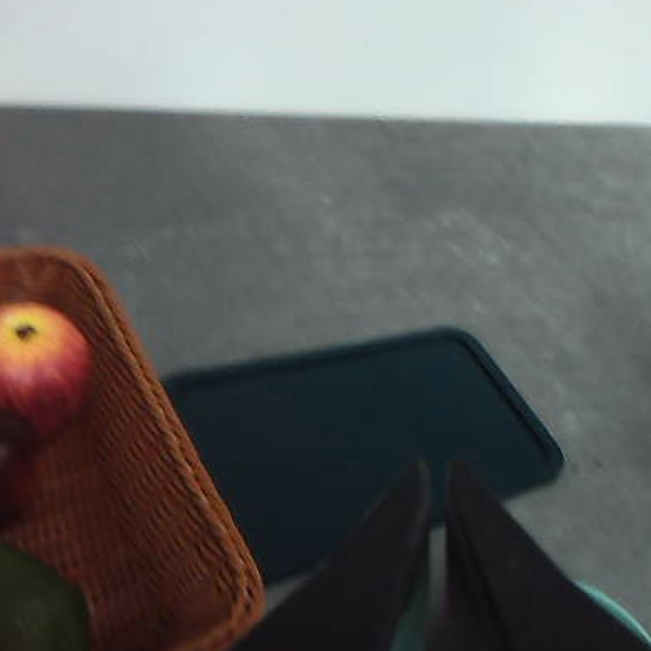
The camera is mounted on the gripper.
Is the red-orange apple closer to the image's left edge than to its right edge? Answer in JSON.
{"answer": "yes"}
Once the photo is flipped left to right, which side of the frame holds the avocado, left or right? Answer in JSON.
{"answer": "right"}
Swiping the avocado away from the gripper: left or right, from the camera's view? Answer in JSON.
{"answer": "left"}
